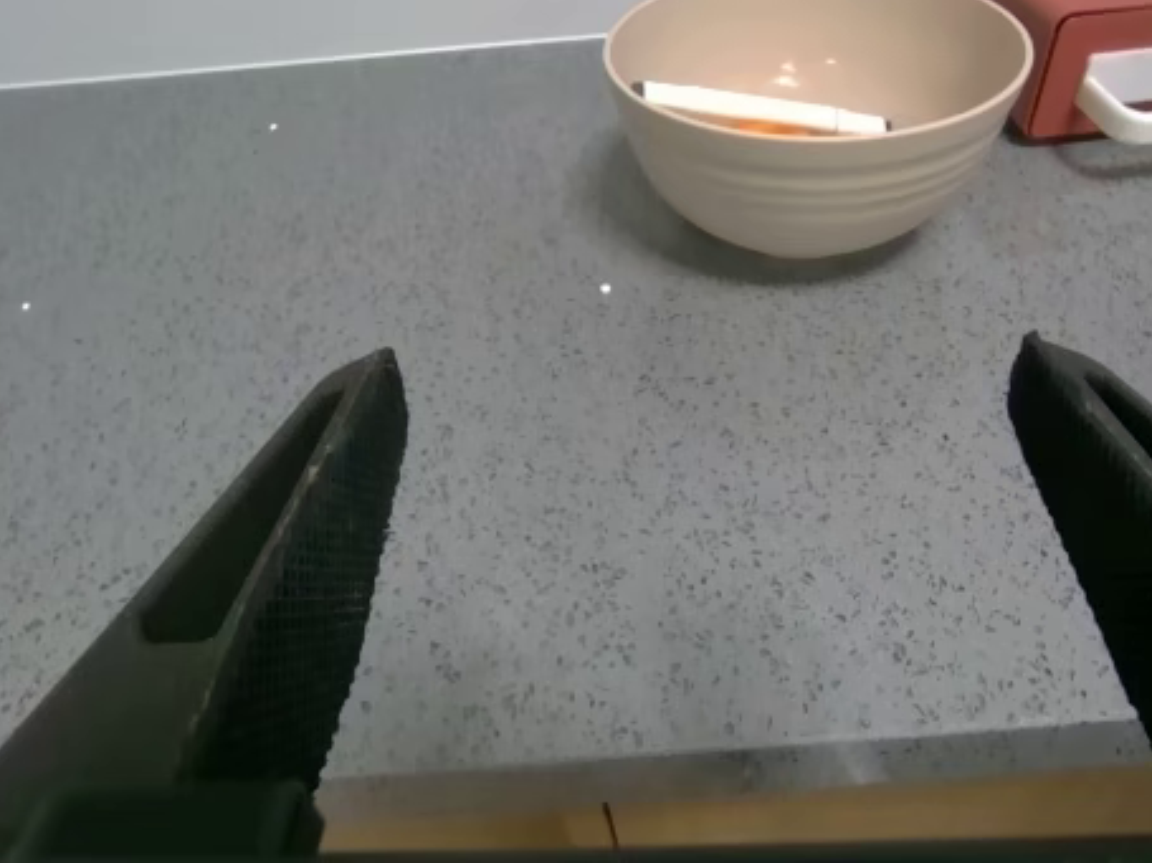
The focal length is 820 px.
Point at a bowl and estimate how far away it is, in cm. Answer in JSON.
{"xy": [857, 39], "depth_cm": 46.1}
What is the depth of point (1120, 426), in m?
0.093
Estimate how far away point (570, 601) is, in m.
0.294
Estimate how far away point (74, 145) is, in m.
0.568
